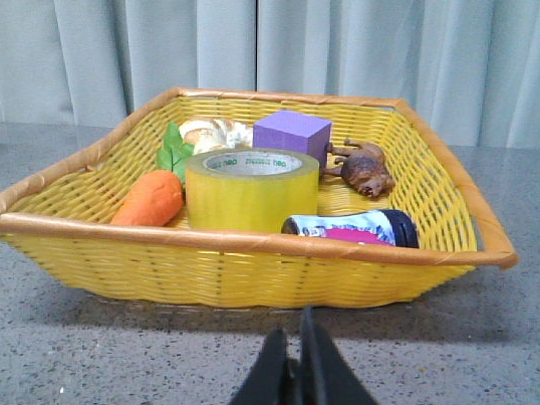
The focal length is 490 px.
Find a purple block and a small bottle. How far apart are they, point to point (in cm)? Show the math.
Purple block: pixel (291, 135), depth: about 46.4 cm
Small bottle: pixel (352, 228), depth: about 29.8 cm
Difference in the image plane: about 9.5 cm
Depth difference = 46.4 - 29.8 = 16.6 cm
Total distance = sqrt(difference in the image plane^2 + depth difference^2) = sqrt(9.5^2 + 16.6^2) = 19.1 cm
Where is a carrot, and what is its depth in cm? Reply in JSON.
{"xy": [150, 199], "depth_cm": 37.6}
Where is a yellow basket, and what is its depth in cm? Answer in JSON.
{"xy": [243, 272], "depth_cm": 26.5}
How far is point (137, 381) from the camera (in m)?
0.246
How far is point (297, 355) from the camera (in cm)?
9.8
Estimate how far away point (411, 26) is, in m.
0.693
